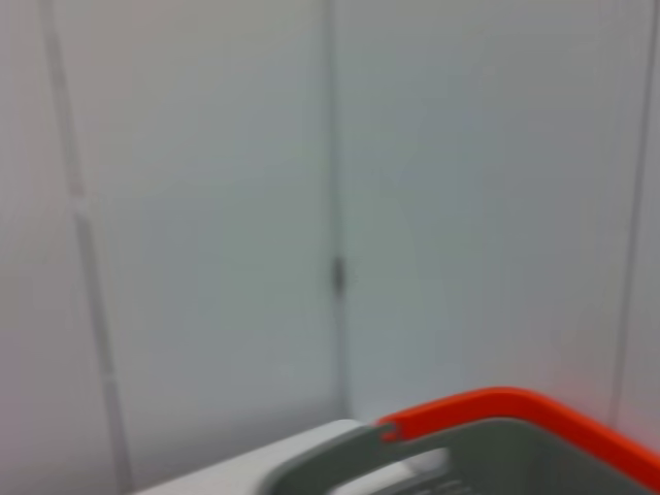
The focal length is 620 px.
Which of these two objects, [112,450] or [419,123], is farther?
[112,450]

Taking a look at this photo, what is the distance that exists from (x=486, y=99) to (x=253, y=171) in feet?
0.953

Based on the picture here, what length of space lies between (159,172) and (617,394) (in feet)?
1.632

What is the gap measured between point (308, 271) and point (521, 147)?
1.136 ft

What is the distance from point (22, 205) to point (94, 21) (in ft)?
0.657

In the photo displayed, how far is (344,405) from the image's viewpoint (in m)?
0.877

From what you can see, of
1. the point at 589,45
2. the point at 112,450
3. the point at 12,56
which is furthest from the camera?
the point at 112,450

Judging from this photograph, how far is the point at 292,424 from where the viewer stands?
85.9cm

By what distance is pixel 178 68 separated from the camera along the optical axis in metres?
0.662

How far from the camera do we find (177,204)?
0.706 meters

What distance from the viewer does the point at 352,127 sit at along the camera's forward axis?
0.727m

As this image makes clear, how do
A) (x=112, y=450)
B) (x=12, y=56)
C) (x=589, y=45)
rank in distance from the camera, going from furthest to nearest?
(x=112, y=450) > (x=12, y=56) > (x=589, y=45)

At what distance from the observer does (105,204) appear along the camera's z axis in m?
0.677

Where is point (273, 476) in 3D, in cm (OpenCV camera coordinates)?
(-4.4, 15.8, 43.9)

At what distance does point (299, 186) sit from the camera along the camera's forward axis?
75.2cm

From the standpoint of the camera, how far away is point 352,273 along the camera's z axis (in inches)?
31.05

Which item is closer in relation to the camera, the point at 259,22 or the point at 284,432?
the point at 259,22

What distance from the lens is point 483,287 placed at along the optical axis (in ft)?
1.951

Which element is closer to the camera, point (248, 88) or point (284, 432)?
point (248, 88)

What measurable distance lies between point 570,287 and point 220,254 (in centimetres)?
40.3

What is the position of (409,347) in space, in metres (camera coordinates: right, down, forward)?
(0.084, 0.110, 0.715)

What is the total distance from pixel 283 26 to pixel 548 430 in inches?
19.23

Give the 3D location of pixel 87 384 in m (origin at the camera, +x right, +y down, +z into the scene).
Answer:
(-0.289, 0.155, 0.732)
